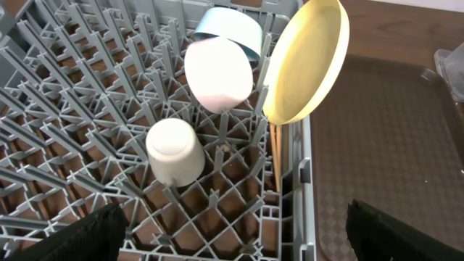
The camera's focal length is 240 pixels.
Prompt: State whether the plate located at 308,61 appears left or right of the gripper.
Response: right

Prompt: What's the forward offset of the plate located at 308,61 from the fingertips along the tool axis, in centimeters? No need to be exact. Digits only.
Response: 28

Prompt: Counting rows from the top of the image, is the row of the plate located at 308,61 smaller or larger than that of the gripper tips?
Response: smaller

